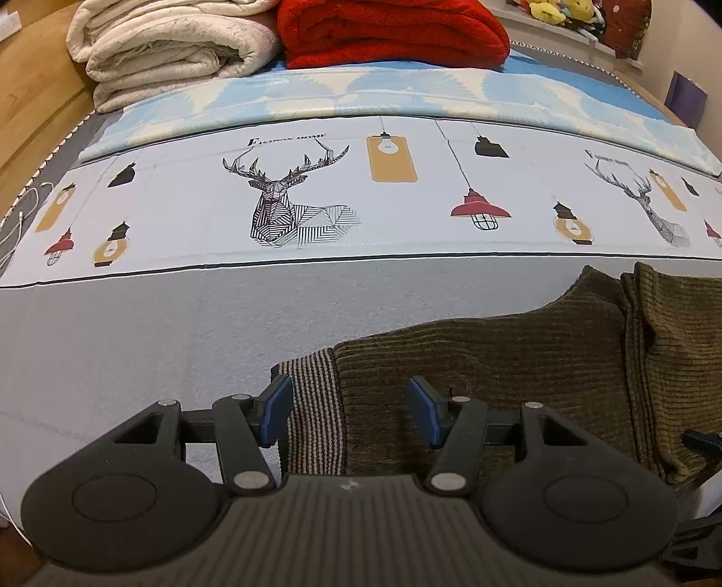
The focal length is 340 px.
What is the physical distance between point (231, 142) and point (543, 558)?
57.7cm

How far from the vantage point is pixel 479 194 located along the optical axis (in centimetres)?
38.9

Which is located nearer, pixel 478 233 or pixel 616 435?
pixel 616 435

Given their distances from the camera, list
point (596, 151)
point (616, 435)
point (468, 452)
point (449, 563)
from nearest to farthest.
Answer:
1. point (449, 563)
2. point (468, 452)
3. point (616, 435)
4. point (596, 151)

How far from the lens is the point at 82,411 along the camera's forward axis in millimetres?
243

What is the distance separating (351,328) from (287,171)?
248mm

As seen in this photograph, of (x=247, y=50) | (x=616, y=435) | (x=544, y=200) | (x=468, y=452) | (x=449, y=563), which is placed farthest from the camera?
(x=247, y=50)

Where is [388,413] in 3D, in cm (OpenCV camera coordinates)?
(2.3, 7.0, 20.0)

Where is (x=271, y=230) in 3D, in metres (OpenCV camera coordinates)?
(-0.089, -0.077, 0.358)

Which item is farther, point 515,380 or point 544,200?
point 544,200

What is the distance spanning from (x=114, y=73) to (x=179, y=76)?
214mm

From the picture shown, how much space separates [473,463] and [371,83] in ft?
2.34

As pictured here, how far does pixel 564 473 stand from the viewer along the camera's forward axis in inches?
2.15

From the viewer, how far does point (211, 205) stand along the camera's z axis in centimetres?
38.9

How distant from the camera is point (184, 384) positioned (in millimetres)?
263

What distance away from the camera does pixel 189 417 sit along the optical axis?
88 millimetres

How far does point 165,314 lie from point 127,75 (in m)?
0.77

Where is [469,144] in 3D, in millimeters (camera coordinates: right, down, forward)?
(182, -242, 457)

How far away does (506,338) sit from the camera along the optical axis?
24.7cm

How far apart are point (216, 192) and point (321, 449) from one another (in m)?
0.35

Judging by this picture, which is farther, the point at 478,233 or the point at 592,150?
the point at 592,150

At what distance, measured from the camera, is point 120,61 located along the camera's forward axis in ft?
1.74

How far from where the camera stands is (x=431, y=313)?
297mm
